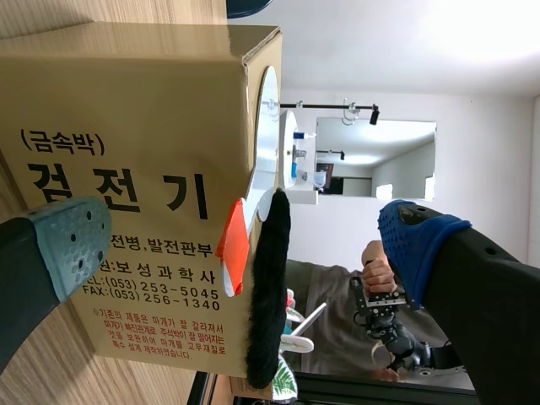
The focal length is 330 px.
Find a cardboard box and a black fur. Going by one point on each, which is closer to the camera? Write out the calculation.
Cardboard box: pixel (132, 116), depth ≈ 11.2 cm
Black fur: pixel (268, 295), depth ≈ 15.0 cm
Depths: 11.2 < 15.0
Answer: cardboard box
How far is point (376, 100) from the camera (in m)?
2.446
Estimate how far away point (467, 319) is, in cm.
7.6
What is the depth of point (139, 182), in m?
0.126
